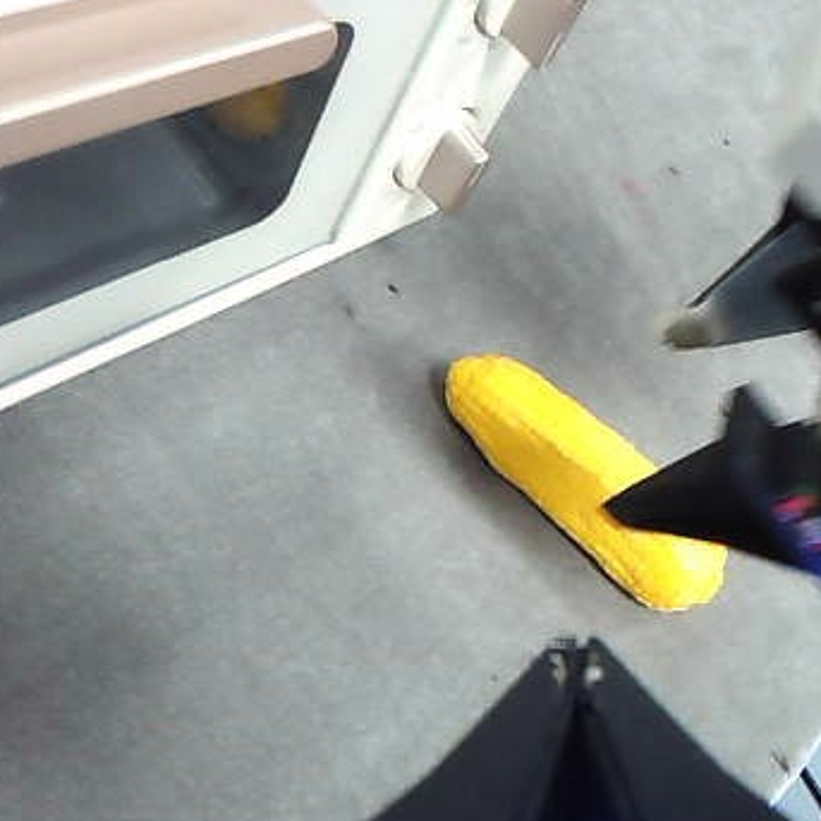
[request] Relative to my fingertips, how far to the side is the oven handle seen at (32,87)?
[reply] Left 3.7 inches.
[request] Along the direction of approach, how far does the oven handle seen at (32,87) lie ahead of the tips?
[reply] Around 3.6 inches.
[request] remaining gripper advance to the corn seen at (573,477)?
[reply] Around 10.9 inches.
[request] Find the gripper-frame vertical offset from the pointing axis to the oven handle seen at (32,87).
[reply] Up 2.5 inches.
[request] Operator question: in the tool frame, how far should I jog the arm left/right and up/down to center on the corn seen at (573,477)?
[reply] Left 0.1 inches, down 3.2 inches.
